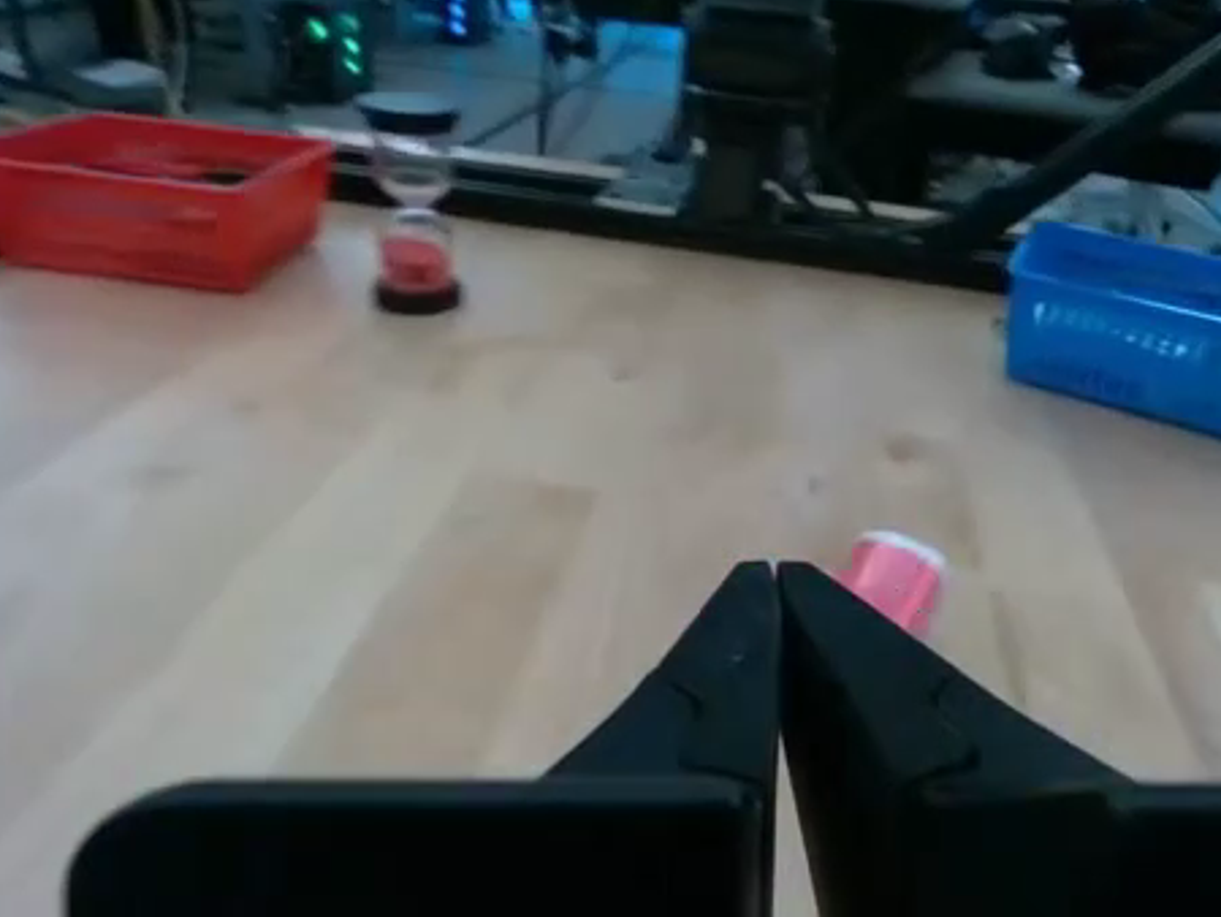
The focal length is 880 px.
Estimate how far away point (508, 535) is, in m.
0.297
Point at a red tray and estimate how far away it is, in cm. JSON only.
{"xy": [120, 196], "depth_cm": 41.8}
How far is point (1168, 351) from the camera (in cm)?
40.0
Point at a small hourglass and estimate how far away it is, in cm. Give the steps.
Pixel: (411, 118)
Endpoints: (406, 92), (410, 312)
Apparent size = √((410 - 406)² + (312 - 92)²) = 220 px
Real size ≈ 10.3 cm
Distance from the camera = focal length · real size / apparent size = 880 · 10.3 / 220 = 41.2 cm
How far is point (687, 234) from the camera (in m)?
0.561
